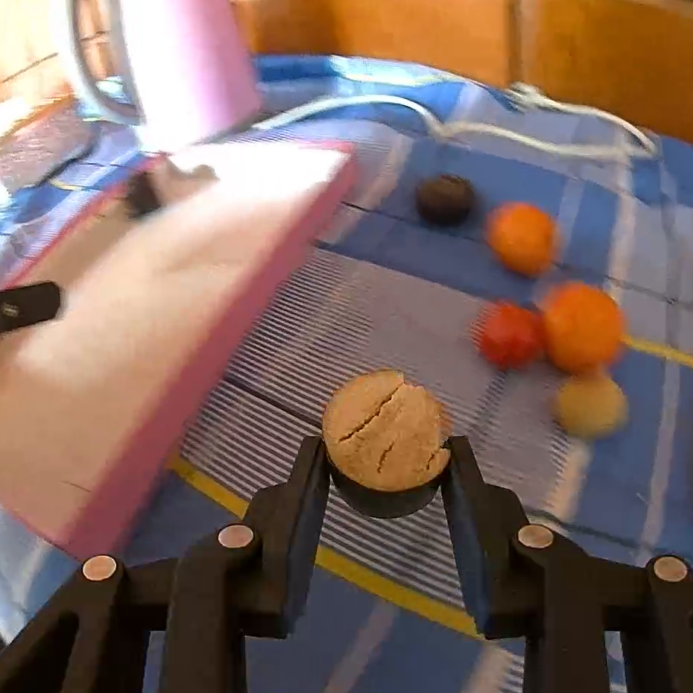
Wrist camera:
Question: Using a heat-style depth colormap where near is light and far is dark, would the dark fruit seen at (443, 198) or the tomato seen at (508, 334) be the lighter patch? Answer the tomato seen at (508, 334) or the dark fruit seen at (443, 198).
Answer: The tomato.

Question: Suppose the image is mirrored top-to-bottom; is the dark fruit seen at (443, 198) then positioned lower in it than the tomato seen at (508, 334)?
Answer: Yes.

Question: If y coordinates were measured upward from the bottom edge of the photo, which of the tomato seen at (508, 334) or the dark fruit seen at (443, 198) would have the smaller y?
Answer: The tomato.

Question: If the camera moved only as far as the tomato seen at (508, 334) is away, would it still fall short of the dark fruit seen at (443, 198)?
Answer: Yes.

